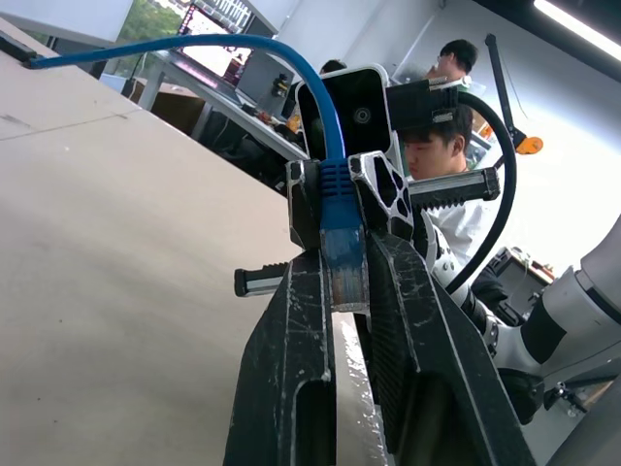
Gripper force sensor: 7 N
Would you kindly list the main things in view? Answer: Gripper, cable with plug, table, people, screen, robot arm, ceiling light
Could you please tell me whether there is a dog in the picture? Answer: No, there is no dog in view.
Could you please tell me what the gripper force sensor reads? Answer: 7 N
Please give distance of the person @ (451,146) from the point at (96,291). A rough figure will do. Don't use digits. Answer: eight hundred eighty-one millimetres
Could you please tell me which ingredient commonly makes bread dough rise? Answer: Yeast
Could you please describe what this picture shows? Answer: A black robotic gripper holds the plug of a blue cable above a light-coloured tabletop, with people and equipment in the room behind it.
